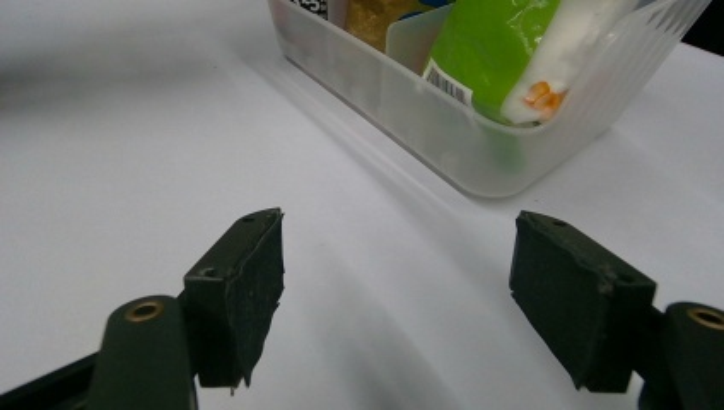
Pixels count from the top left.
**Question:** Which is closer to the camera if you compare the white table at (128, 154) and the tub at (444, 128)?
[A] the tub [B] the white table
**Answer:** [A]

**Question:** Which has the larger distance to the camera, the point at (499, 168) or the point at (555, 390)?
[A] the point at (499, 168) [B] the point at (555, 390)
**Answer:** [A]

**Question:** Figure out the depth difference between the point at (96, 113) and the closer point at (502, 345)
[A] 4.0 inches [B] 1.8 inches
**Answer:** [A]

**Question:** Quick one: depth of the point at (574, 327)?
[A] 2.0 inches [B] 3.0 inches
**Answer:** [B]

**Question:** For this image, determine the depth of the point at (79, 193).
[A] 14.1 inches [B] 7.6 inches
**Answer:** [B]

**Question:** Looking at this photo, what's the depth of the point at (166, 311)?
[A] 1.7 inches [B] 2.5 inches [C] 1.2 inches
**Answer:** [B]

